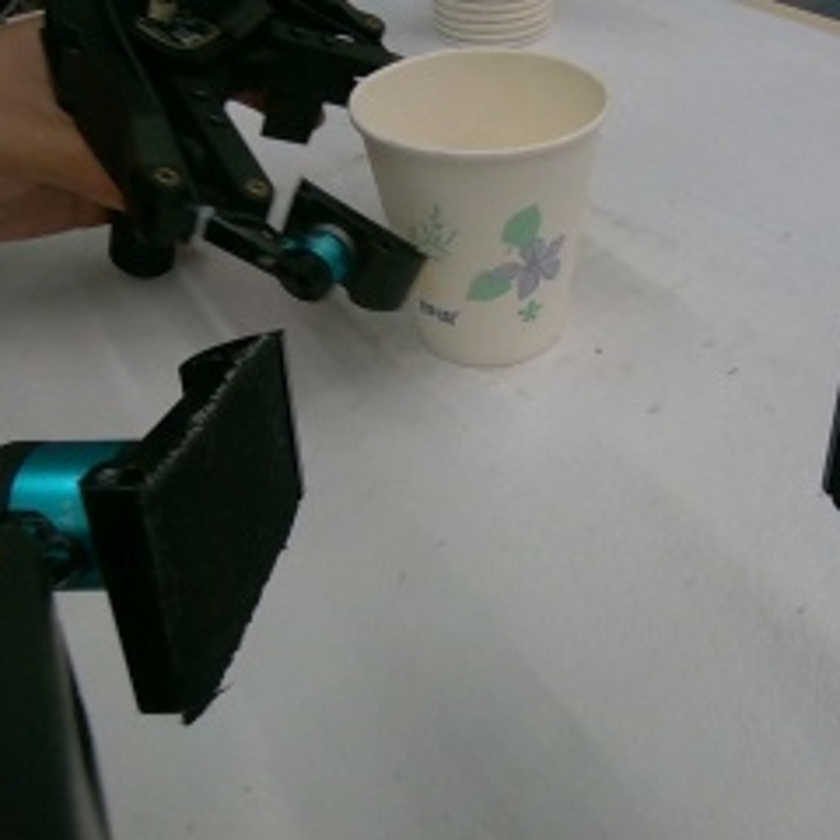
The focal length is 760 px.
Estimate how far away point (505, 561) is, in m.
0.202
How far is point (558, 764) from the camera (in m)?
0.166
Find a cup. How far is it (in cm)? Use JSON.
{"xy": [474, 117], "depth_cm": 24.4}
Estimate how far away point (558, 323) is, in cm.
25.6
